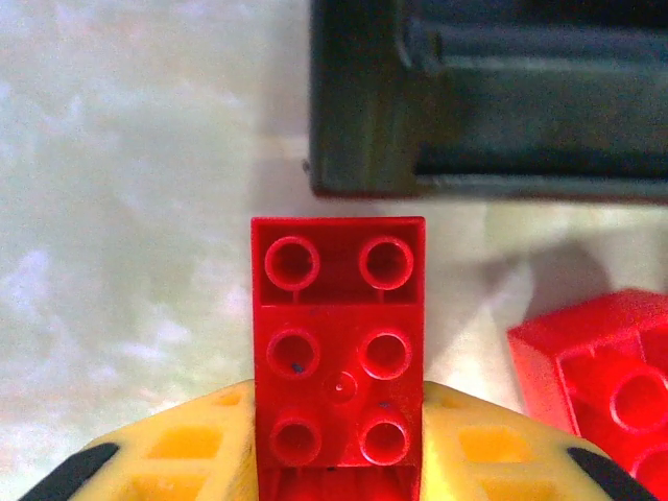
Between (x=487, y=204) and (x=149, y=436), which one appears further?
(x=487, y=204)

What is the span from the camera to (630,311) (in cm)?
8.6

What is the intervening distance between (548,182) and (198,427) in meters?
0.069

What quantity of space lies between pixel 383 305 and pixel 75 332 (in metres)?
0.071

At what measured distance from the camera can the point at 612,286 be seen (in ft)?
0.328

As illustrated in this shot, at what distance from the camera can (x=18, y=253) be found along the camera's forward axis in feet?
0.295

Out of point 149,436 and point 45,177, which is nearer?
point 149,436

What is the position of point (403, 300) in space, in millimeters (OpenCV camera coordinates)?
(12, 9, 73)

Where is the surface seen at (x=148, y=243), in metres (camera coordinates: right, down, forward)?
(-0.042, -0.001, 0.092)

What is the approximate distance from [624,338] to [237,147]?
90mm

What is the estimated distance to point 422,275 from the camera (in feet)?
0.239

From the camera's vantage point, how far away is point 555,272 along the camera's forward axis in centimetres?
9.9

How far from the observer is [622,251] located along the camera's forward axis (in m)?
0.099

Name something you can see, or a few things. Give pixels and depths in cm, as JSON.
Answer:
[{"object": "black bin", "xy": [491, 94], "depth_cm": 5.4}, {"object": "red brick", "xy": [337, 355], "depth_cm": 7.3}]

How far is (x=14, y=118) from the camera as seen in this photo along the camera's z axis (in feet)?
0.288

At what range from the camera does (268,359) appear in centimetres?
7.1

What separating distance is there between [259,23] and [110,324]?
75mm
